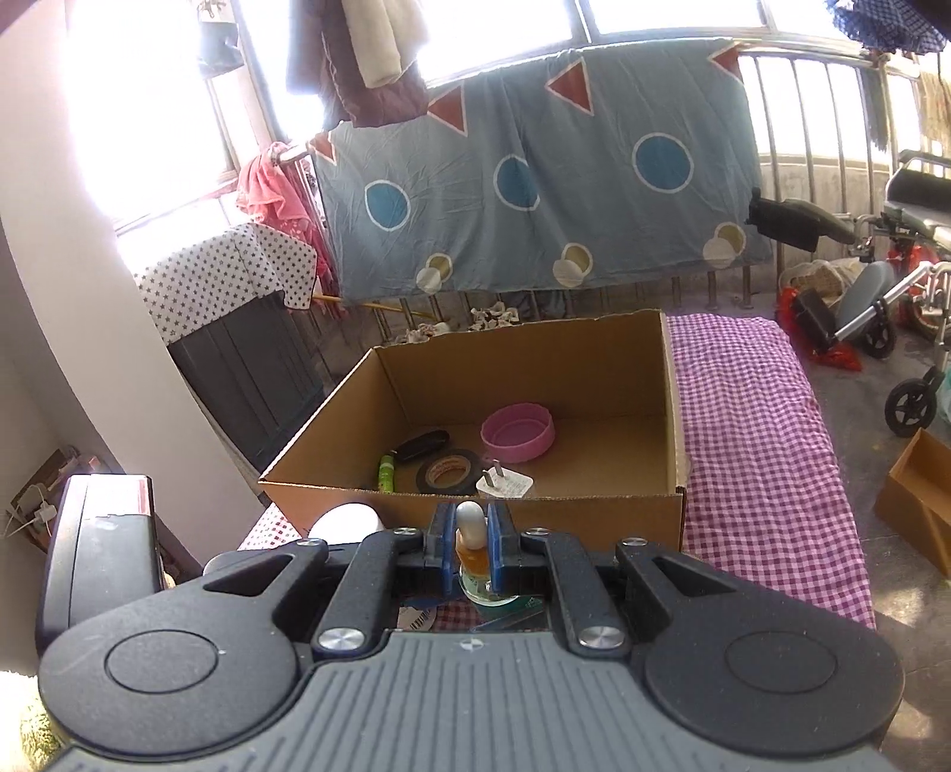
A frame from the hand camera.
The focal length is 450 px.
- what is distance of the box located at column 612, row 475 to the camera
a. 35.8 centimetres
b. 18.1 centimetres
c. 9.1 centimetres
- a
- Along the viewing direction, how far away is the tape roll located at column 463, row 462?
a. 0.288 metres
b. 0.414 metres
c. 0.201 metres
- b
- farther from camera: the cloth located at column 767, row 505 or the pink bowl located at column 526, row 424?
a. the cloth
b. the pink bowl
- b
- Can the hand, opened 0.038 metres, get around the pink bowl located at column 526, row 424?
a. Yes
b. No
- b
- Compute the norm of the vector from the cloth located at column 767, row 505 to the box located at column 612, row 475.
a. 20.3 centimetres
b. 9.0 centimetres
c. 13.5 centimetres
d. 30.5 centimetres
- c
